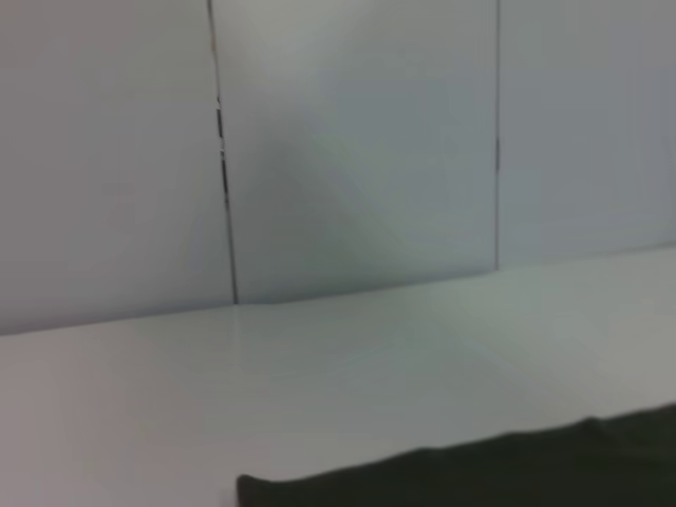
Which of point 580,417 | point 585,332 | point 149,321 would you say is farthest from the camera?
point 149,321

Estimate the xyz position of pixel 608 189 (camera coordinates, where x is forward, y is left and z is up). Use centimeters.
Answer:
(101.4, -43.3, 10.7)

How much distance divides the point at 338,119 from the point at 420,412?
0.459 meters

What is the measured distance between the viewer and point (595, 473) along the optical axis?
43.5cm

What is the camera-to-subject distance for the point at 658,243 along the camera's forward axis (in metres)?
1.066

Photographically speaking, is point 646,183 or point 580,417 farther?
point 646,183

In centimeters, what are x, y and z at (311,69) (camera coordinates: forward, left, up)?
(84.3, 2.6, 24.6)

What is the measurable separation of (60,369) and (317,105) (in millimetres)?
451

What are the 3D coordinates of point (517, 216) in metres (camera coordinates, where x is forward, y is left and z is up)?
(0.974, -0.280, 0.063)

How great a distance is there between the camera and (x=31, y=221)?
802 millimetres

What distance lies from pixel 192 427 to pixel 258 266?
1.198 feet

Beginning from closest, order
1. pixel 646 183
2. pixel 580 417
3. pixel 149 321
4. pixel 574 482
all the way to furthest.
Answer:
pixel 574 482 → pixel 580 417 → pixel 149 321 → pixel 646 183

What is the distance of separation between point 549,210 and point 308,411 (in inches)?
23.46

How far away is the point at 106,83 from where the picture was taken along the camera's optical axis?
787mm

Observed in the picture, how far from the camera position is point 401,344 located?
2.298 ft

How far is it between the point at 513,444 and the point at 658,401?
146mm

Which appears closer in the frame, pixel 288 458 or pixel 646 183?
pixel 288 458

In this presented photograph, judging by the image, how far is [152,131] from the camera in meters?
0.813

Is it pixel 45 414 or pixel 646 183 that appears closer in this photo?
pixel 45 414

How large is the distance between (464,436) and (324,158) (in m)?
0.479

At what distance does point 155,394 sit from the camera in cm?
61.5

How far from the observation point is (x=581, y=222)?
3.314 feet

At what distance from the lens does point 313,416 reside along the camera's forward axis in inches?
21.45
